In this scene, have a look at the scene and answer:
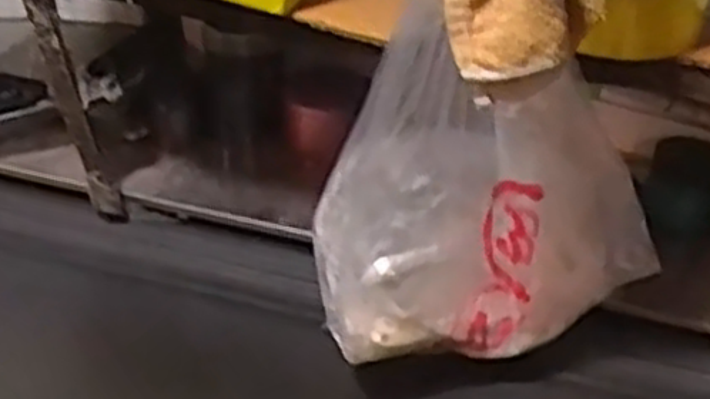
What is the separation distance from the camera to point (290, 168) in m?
1.144

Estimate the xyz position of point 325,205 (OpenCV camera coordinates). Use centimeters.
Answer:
(-2.3, 0.5, 82.1)

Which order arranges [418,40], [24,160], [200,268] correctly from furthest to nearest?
[24,160]
[200,268]
[418,40]

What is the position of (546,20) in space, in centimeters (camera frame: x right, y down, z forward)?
(11.8, -11.0, 61.5)

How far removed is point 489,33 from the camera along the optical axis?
62.9cm

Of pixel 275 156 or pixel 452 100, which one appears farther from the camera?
pixel 275 156

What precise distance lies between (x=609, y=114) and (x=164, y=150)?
1.538 feet

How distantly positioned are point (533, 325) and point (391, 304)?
126 millimetres

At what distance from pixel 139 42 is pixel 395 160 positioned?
42.2 centimetres

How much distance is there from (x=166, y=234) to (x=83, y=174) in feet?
0.388

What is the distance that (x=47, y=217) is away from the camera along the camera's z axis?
1049 mm

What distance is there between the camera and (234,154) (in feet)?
3.695

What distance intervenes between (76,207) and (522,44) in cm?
57.7

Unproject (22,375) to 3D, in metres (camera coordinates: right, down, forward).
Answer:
(-0.334, 0.177, 1.032)

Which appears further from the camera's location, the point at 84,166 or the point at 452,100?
the point at 84,166

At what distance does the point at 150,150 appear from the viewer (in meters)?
1.076

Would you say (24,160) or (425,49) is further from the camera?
(24,160)

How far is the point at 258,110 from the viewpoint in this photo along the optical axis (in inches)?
43.29

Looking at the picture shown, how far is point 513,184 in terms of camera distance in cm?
74.9

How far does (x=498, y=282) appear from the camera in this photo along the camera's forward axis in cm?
78.9

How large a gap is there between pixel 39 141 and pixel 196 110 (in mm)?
175

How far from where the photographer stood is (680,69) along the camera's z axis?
73.4 centimetres

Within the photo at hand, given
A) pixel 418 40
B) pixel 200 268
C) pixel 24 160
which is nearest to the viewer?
pixel 418 40
